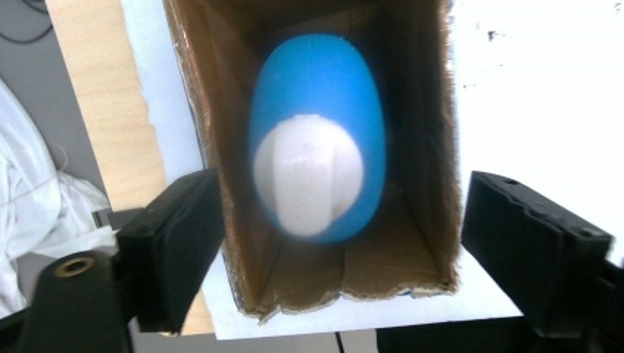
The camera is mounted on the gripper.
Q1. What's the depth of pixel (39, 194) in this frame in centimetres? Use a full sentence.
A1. The distance between the camera and pixel (39, 194) comes out to 102.9 centimetres.

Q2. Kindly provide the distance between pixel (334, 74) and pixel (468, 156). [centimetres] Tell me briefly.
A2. Between pixel (334, 74) and pixel (468, 156), the distance is 20.7 centimetres.

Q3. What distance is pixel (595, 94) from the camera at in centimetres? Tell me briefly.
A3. Looking through the camera, pixel (595, 94) is about 25.4 centimetres away.

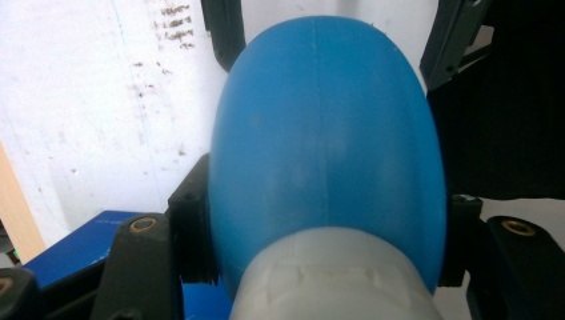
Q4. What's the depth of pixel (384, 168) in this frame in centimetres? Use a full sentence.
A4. The distance between the camera and pixel (384, 168) comes out to 6.7 centimetres.

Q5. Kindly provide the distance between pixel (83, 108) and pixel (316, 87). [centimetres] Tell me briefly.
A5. Between pixel (83, 108) and pixel (316, 87), the distance is 35.5 centimetres.

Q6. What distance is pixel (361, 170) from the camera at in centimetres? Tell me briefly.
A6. Looking through the camera, pixel (361, 170) is about 6.6 centimetres away.

